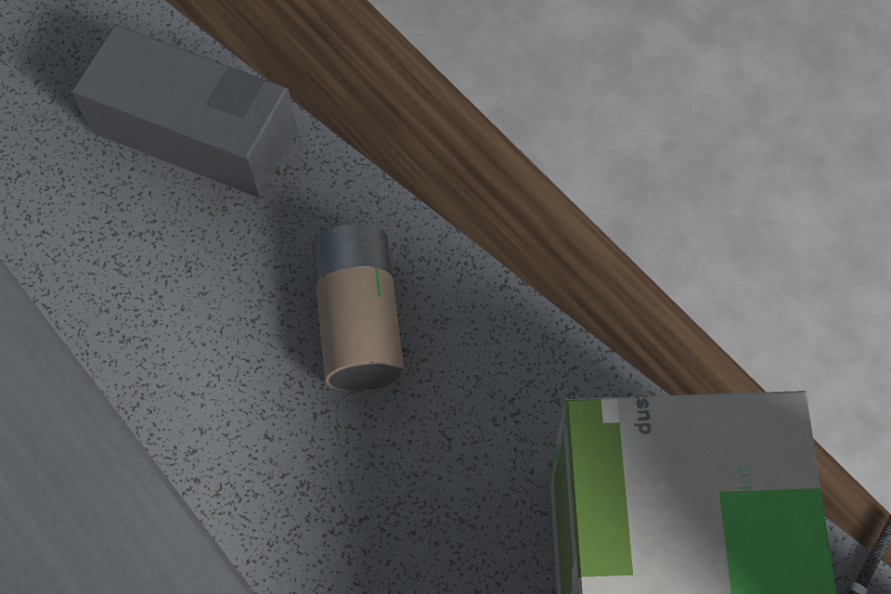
What is the distance between the bolt at (871, 561) and the box at (187, 109), measured point to point? Answer: Approximately 269 millimeters
the surface at (656, 414) vs the battery at (356, 308), which is further away Answer: The battery at (356, 308)
Measure the straight-line distance from the surface at (646, 351) to the battery at (356, 308). Answer: Approximately 100 millimeters
Estimate, in the real 3D scene, the distance from the surface at (858, 267) to the surface at (274, 100). Answer: Approximately 834 millimeters
From this vantage point, how far off is the box at (187, 109)? Answer: Approximately 447 millimeters
How far is the surface at (539, 69) located from the surface at (838, 340)? Answer: Approximately 379 millimeters
checking depth order, the surface at (8, 419) or the bolt at (871, 561) nearer the camera? Answer: The surface at (8, 419)
